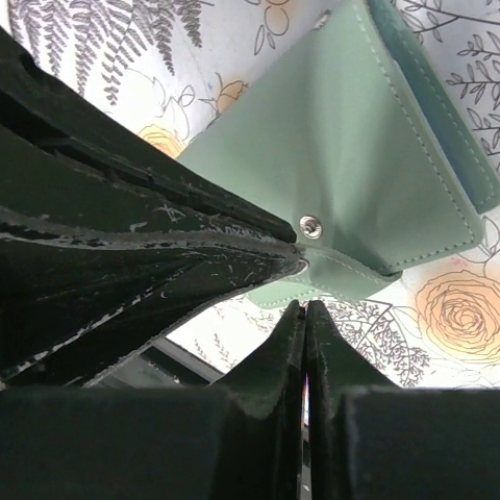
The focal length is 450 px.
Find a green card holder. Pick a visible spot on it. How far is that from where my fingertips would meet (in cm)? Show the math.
Where the fingertips would meet: pixel (307, 310), depth ≈ 14.9 cm
Green card holder: pixel (343, 146), depth ≈ 13.8 cm
Ahead = object depth − fingertip depth = 13.8 − 14.9 = -1.1 cm
Right of the fingertips ≈ 1.1 cm
Down from the fingertips ≈ -5.1 cm
Distance = √(ahead² + right² + down²) = √((-1.1)² + 1.1² + (-5.1)²) = 5.3 cm
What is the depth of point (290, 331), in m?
0.113
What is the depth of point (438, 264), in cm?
15.7
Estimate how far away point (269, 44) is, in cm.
15.3
